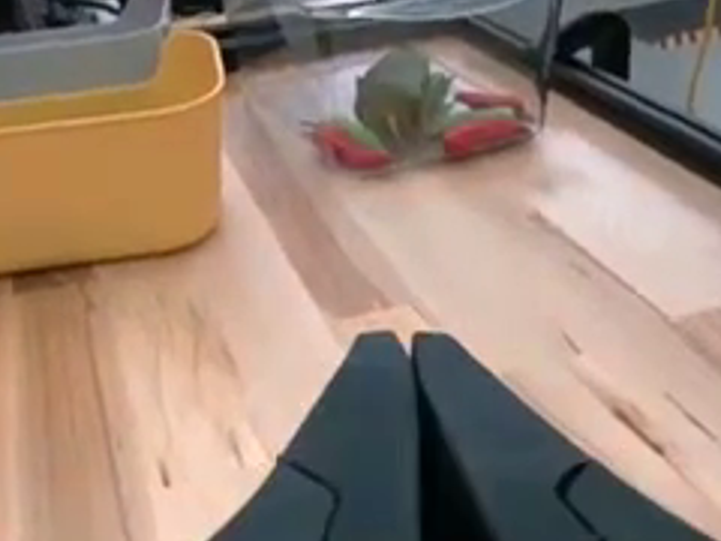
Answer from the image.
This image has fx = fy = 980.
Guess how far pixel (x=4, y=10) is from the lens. Approx. 26.3 in
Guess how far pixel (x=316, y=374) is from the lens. Approx. 15.4 in
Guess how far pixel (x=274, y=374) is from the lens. Approx. 15.5 in
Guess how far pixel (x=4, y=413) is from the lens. Approx. 14.9 in
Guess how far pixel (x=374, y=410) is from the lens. Approx. 3.4 in
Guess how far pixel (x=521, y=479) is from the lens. Approx. 2.9 in
